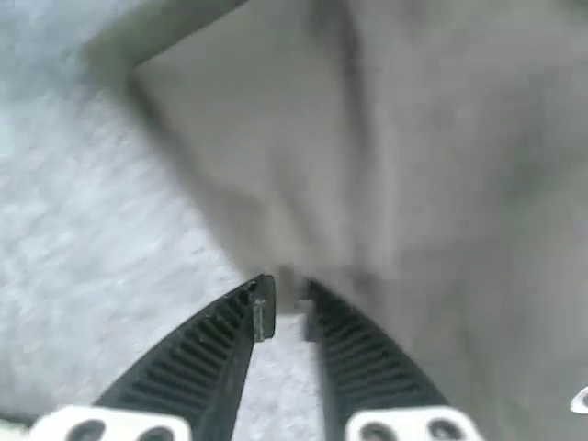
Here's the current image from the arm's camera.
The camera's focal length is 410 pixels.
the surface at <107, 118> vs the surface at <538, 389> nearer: surface at <107, 118>
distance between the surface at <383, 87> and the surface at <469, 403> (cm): 14.4
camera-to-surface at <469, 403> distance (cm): 18.6
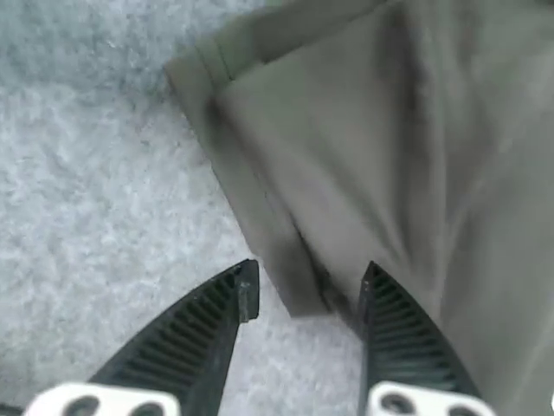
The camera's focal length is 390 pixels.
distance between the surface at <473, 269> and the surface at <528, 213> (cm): 3.0
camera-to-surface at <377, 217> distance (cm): 15.0
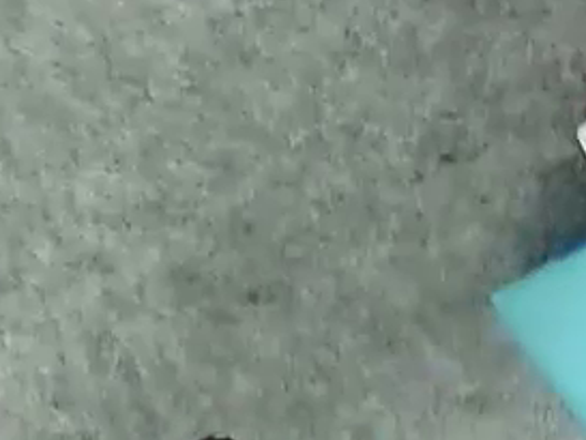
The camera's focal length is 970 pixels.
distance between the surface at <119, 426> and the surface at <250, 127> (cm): 8.1
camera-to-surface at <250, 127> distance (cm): 22.1
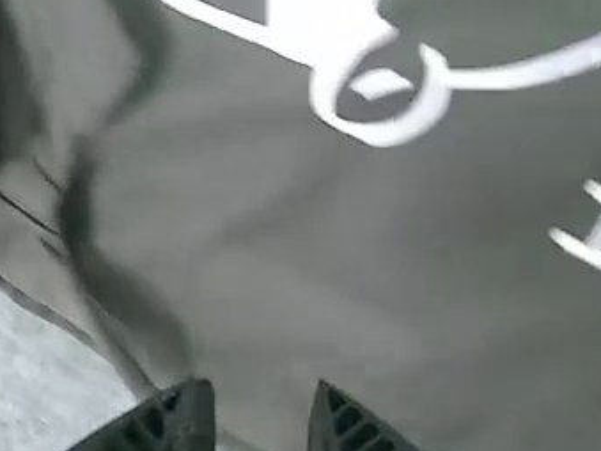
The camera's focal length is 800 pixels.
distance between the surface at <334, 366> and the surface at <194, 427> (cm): 9.5
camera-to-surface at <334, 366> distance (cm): 21.0
